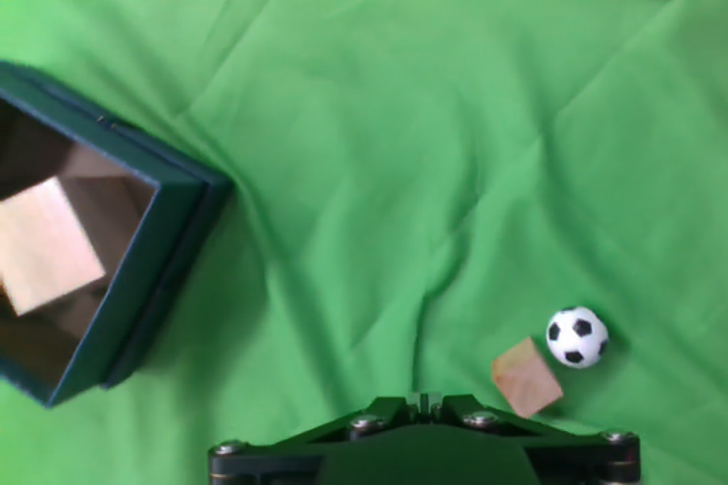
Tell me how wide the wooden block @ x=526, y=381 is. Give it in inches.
1.2 inches
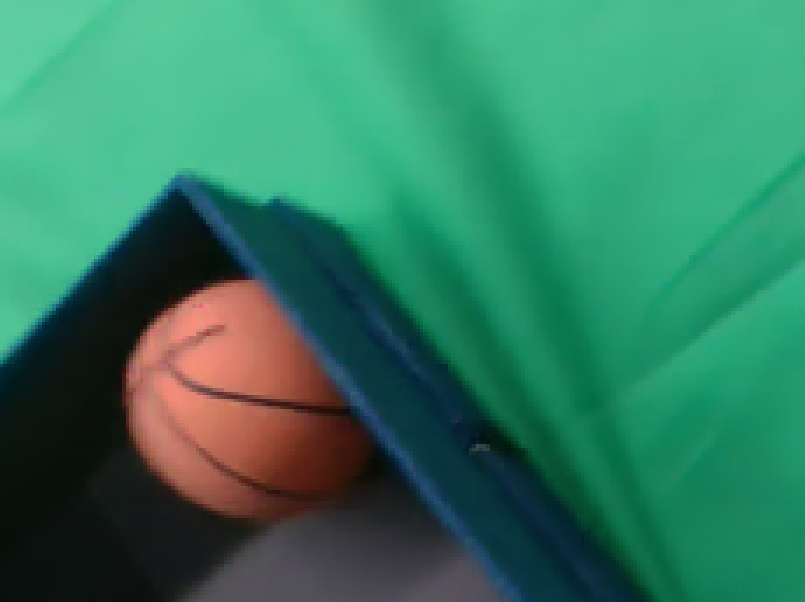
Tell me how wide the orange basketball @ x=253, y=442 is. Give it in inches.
1.9 inches
